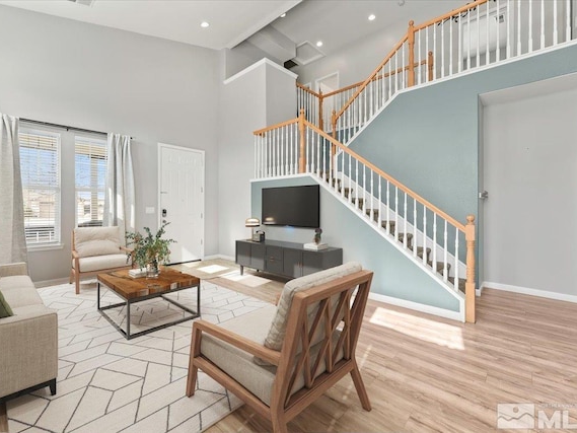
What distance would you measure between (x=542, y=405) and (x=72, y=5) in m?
7.08

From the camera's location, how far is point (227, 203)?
661 cm

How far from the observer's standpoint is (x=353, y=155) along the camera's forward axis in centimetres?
427

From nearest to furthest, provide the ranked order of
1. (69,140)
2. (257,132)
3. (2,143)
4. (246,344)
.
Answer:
(246,344) → (2,143) → (69,140) → (257,132)

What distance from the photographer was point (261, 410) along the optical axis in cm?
138

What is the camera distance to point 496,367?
2.28m

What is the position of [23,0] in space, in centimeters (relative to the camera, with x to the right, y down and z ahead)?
(-388, -316, 405)

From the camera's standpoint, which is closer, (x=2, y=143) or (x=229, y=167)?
(x=2, y=143)

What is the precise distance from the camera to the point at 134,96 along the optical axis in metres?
5.39

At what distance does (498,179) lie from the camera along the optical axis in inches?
174

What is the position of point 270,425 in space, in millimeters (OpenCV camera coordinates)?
(-108, 1210, 1659)

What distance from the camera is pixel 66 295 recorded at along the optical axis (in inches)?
151

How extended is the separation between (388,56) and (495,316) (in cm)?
405

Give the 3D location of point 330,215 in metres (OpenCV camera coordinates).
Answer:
(0.64, -0.02, 4.52)

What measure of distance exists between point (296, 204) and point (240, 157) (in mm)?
2094

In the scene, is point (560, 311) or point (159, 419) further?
point (560, 311)

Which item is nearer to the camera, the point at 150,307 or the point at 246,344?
the point at 246,344

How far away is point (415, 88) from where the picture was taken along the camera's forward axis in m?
4.46

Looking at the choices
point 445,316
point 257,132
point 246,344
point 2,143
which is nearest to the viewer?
point 246,344

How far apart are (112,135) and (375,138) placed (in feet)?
15.2

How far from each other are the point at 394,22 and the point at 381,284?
5.91m

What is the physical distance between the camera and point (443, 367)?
2269mm

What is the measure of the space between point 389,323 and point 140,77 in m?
5.99
